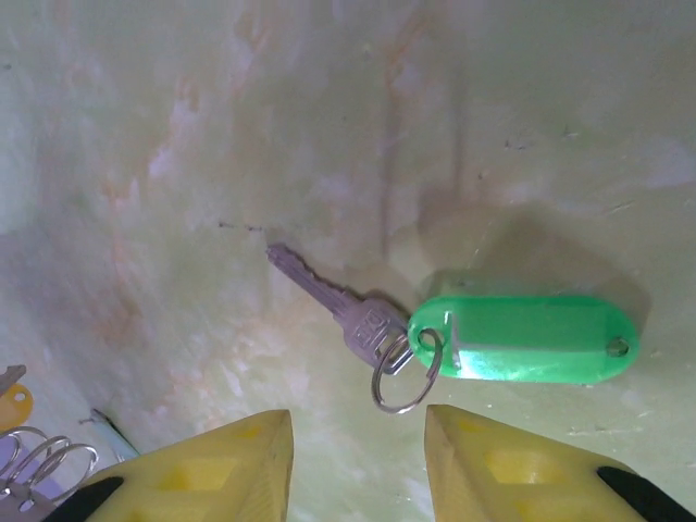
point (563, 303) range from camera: 3 in
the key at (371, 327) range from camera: 5 in
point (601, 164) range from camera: 3 in
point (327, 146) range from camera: 4 in
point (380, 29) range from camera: 3 in
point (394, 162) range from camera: 4 in
